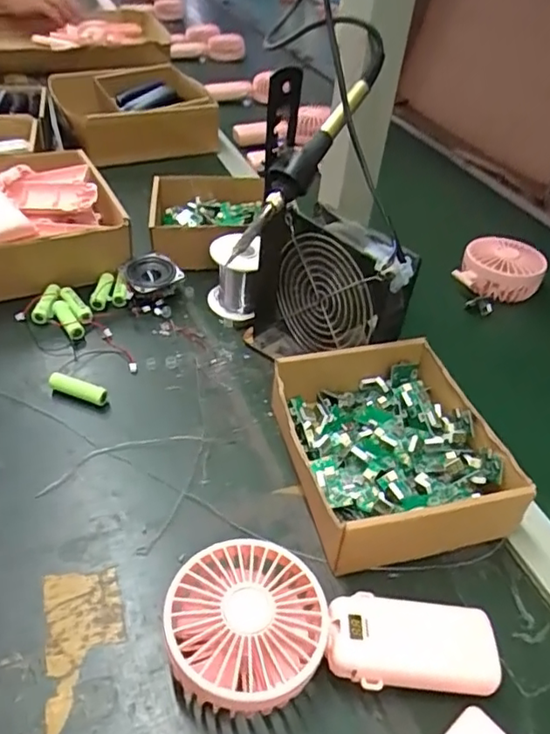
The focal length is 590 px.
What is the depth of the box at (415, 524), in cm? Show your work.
Edge pixels: (317, 534), (532, 480)
True size parallel to the image plane ≈ 16.7 cm
Size in the image = √((532 − 317)² + (534 − 480)²) = 222 px
Distance from the camera = focal length × true size / size in the image = 590 × 16.7 / 222 = 44.4 cm
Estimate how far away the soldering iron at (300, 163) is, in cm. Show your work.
Edge pixels: (382, 40), (226, 263)
True size parallel to the image plane ≈ 20.7 cm
Size in the image = √((382 − 226)² + (263 − 40)²) = 272 px
Distance from the camera = focal length × true size / size in the image = 590 × 20.7 / 272 = 44.9 cm
